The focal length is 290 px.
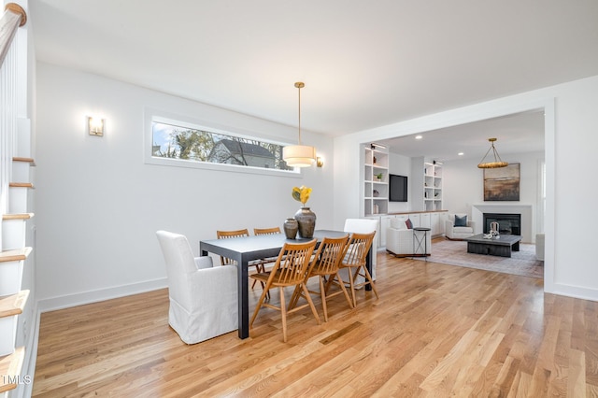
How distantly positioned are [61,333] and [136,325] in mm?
606

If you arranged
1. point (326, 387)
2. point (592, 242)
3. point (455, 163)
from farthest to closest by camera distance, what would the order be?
point (455, 163), point (592, 242), point (326, 387)

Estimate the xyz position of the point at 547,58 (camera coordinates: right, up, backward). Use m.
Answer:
(2.63, 1.49, -3.06)

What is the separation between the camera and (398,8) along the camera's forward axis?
2.27 m

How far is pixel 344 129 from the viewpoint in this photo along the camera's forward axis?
596 centimetres

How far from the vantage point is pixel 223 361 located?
2.15 meters

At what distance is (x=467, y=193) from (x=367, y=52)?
861cm

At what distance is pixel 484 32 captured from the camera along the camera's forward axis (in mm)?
2582

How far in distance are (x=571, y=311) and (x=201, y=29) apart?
4.69 meters

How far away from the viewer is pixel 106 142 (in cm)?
356

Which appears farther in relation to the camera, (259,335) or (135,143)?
(135,143)

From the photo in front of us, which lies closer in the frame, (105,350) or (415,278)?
(105,350)

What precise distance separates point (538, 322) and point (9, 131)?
172 inches

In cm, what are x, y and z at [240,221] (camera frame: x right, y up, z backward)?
(-98, -38, -484)

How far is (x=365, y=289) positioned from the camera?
3867mm

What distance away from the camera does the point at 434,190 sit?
999cm

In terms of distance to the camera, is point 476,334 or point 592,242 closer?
point 476,334

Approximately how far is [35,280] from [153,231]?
1.27m

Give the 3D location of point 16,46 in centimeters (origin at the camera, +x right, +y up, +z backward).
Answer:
(-190, 102, -194)

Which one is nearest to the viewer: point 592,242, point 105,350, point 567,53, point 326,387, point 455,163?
point 326,387

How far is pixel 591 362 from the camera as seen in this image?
6.97 feet

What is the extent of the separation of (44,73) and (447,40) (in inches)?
165

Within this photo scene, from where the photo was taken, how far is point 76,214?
3.33m
